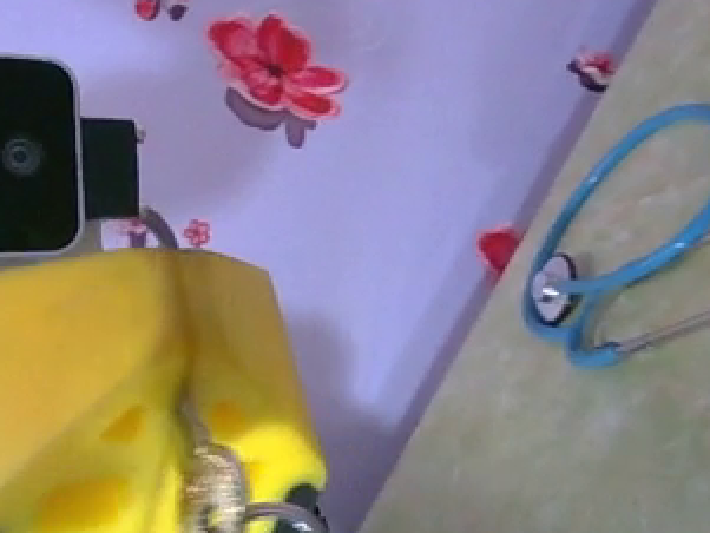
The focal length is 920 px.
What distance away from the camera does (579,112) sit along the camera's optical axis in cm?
78.3

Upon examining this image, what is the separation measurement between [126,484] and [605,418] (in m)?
0.395

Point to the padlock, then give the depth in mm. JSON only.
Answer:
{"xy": [218, 494], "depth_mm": 101}

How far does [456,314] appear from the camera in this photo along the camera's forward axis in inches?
30.16

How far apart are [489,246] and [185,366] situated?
67.9 cm

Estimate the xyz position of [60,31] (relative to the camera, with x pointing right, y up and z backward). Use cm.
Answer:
(-22.3, 17.8, -68.6)

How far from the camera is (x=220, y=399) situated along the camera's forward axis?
11.0 cm

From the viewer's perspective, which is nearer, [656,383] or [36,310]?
[36,310]

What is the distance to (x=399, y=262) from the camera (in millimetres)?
754

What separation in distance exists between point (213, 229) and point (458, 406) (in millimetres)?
236

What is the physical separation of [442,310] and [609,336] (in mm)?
265

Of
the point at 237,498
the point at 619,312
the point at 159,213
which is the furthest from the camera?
the point at 159,213

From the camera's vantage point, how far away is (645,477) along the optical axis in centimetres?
41.7

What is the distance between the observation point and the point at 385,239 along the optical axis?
29.55 inches

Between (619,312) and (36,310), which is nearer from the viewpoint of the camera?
(36,310)

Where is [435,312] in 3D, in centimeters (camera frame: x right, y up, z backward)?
(6.6, -3.7, -76.2)

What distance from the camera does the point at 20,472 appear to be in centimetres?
10.3

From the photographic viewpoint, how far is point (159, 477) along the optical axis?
0.112 metres
